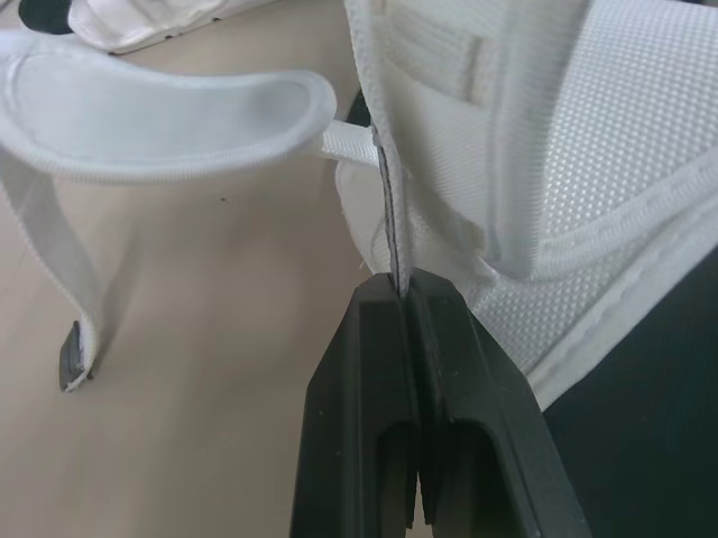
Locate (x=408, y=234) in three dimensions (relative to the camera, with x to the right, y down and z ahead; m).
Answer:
(0.009, -0.006, 0.082)

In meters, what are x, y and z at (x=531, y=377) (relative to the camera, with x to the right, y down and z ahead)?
(0.032, 0.021, 0.084)

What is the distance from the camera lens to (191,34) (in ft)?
0.929

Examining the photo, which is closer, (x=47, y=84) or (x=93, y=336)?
(x=47, y=84)

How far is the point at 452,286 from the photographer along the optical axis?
0.074 meters

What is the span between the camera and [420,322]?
2.74 inches

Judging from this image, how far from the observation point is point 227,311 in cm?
15.8

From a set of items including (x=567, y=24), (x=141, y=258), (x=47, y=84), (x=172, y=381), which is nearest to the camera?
(x=567, y=24)

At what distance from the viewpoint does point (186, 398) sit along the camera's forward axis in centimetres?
14.2

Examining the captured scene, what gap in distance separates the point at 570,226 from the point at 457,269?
0.023 meters

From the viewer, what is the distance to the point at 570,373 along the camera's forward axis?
0.082 meters

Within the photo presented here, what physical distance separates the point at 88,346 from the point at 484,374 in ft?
0.522

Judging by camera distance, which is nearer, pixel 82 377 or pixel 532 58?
pixel 532 58

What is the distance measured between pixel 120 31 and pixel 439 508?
319 millimetres

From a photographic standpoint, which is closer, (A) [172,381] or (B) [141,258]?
(A) [172,381]

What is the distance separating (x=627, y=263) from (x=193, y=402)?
0.413ft

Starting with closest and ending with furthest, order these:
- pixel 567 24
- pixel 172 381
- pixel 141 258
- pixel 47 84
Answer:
1. pixel 567 24
2. pixel 47 84
3. pixel 172 381
4. pixel 141 258

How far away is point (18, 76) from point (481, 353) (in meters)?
0.120

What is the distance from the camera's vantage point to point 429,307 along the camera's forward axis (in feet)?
0.233

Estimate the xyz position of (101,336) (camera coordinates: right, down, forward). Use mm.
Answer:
(-100, 26, 169)

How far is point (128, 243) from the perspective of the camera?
0.196 meters

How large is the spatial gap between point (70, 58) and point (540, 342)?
128mm

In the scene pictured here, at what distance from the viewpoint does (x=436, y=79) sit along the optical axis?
0.210ft
